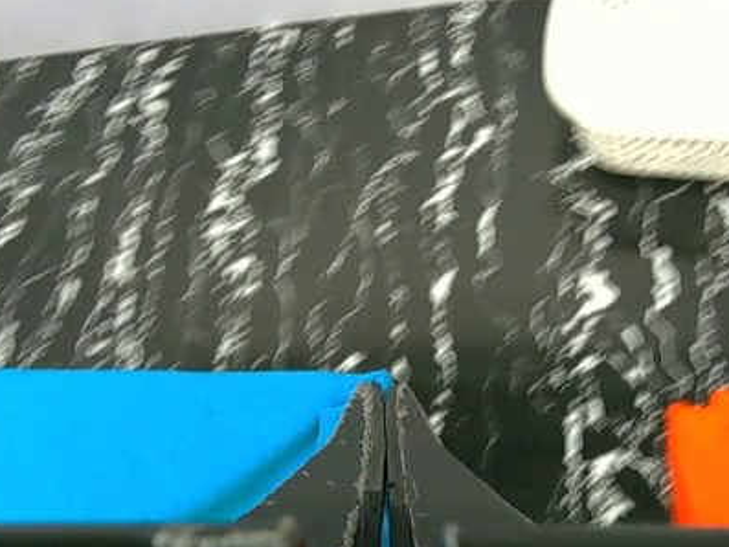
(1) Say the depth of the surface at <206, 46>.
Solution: 83.3 cm.
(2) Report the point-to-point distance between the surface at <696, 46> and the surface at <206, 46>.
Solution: 51.7 cm.
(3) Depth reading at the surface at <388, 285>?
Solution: 61.8 cm.
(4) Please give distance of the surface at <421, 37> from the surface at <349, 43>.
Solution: 7.8 cm.
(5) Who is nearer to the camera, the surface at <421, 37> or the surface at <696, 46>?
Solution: The surface at <696, 46>.
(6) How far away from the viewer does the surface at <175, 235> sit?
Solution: 70.5 cm.
